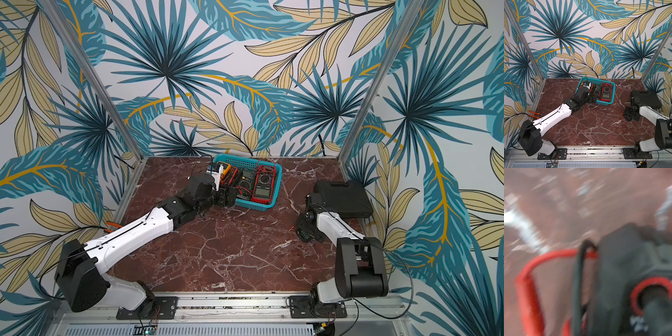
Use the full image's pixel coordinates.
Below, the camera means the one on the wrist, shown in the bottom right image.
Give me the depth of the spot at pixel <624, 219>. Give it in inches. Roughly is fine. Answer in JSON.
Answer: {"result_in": 4}
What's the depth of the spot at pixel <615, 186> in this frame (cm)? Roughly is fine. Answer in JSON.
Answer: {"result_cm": 10}
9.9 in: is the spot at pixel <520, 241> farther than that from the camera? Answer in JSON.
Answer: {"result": false}
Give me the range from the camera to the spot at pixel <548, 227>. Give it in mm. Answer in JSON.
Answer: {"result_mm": 117}
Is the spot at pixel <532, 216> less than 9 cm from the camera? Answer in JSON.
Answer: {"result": false}
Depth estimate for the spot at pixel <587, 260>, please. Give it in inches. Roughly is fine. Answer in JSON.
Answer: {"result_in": 4}
